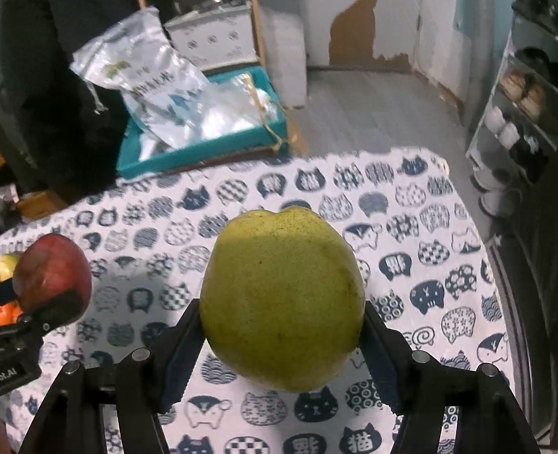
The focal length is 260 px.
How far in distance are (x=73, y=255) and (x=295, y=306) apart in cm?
16.3

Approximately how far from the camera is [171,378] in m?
0.063

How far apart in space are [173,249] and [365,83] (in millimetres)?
1420

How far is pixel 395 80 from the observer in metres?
1.284

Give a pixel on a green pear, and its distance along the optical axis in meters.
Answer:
(281, 299), 0.077 meters

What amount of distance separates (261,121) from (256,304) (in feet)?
1.436

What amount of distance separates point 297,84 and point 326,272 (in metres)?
1.130

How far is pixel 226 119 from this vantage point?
47.6cm

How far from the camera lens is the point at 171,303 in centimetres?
27.7

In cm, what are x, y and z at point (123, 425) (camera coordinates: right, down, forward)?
(-3.7, 4.6, 3.9)

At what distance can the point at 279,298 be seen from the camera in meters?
0.078

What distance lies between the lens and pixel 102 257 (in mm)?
306

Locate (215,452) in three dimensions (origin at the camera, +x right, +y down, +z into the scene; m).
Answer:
(-0.060, 0.207, 0.165)

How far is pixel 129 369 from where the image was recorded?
5.9cm

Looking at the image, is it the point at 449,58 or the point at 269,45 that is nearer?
the point at 269,45

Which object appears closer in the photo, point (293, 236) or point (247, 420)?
point (293, 236)

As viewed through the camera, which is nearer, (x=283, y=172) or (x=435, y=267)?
(x=435, y=267)

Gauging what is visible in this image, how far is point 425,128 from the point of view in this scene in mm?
999

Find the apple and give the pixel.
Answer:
(52, 272)
